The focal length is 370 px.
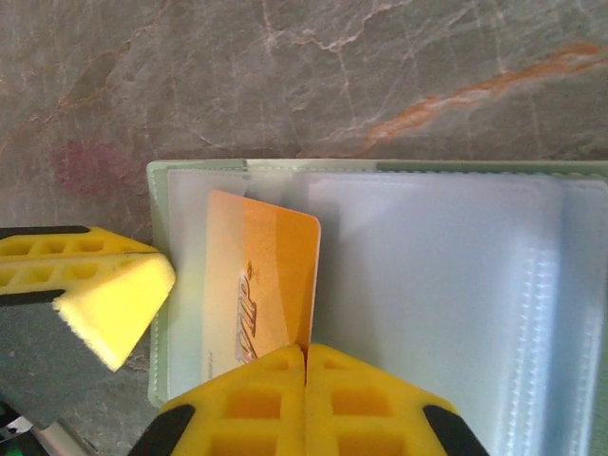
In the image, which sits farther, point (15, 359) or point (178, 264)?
point (178, 264)

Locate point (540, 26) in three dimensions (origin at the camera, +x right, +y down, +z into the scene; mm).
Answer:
(50, -42, 78)

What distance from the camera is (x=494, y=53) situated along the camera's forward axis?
8.4cm

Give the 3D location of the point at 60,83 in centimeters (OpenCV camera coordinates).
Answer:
(-13.9, -8.0, 20.6)

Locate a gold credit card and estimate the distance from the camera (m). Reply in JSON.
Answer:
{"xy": [271, 275], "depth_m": 0.105}

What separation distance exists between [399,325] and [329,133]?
0.06 m

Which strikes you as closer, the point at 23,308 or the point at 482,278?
the point at 482,278

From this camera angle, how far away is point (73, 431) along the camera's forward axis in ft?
0.72

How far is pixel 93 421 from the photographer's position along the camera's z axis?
201 millimetres

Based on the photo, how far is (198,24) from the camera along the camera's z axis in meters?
0.14

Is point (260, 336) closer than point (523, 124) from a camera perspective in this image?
No

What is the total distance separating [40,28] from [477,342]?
0.910ft

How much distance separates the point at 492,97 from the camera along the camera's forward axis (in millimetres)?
84

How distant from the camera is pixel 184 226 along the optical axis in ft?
0.47

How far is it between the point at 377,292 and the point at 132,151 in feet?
0.43

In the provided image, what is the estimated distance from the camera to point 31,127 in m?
0.23

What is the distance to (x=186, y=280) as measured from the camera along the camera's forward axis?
14.3 cm

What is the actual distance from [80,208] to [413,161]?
0.598 feet
